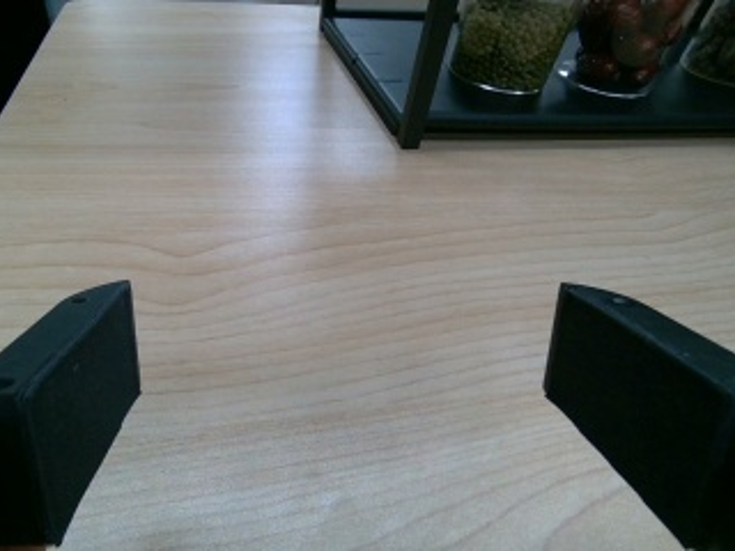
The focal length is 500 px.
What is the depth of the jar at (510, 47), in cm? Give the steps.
Actual size ~ 6.1 cm
Edge pixels: (455, 47), (561, 47)
Apparent size = 561 - 455 = 106 px
Depth = focal length * actual size / apparent size = 500 * 6.1 / 106 = 28.8 cm
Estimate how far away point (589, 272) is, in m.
0.20
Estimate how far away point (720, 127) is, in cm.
30.3
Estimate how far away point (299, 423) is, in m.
0.14
